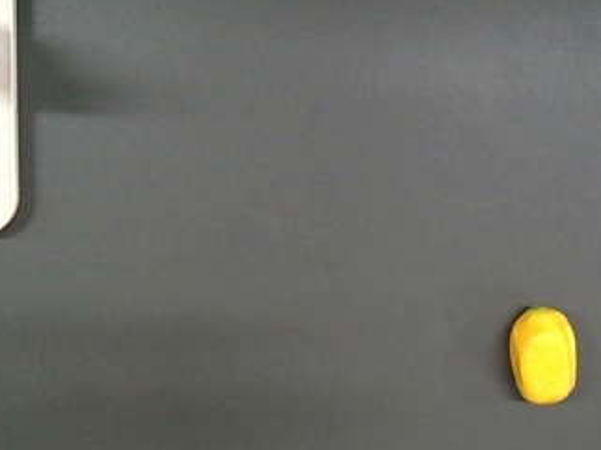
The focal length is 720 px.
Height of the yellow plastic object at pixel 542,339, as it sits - 4.3 centimetres.
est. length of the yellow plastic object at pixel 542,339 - 7.7 centimetres.
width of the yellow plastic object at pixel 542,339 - 5.1 centimetres.
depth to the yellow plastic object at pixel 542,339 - 56.1 centimetres.
